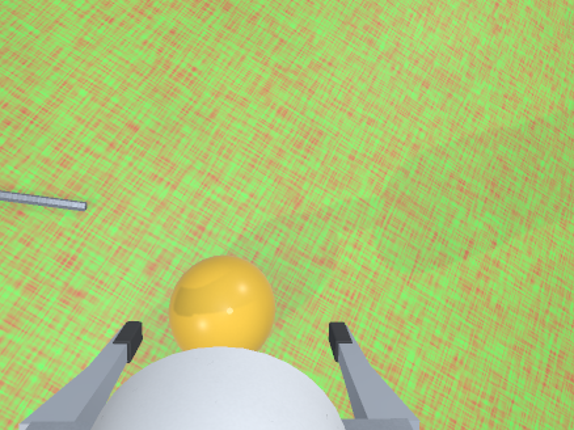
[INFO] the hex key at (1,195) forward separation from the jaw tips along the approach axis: 61 mm.
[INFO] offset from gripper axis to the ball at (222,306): Left: 7 mm / up: 6 mm.
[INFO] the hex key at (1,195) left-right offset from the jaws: Left: 134 mm.
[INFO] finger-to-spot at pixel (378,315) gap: 124 mm.
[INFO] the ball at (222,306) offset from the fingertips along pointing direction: 13 mm.
